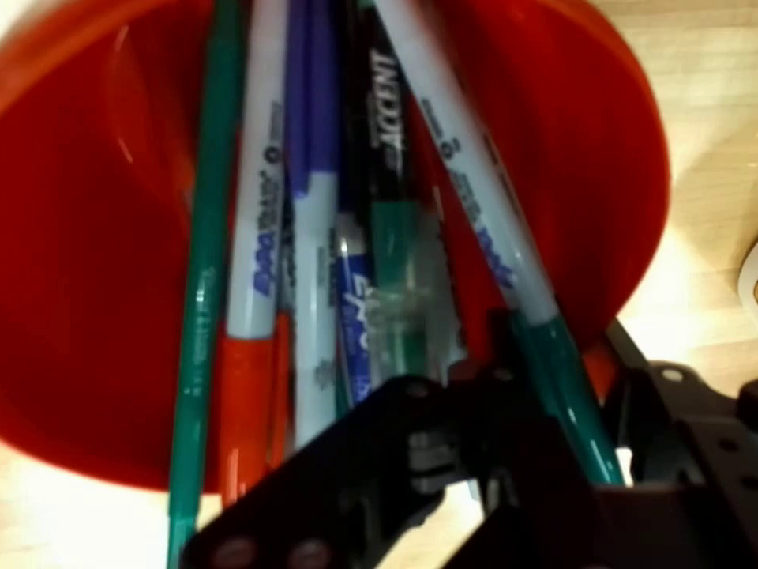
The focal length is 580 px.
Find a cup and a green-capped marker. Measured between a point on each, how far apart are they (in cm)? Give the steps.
Cup: pixel (46, 315), depth ≈ 14.2 cm
Green-capped marker: pixel (473, 181), depth ≈ 13.1 cm
Gap across the image ≈ 10.9 cm
Depth gap = 14.2 - 13.1 = 1.1 cm
Total distance = √(gap across the image² + depth gap²) = √(10.9² + 1.1²) = 11.0 cm
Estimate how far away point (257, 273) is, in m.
0.126
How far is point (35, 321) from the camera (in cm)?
13.9
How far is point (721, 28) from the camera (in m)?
0.182
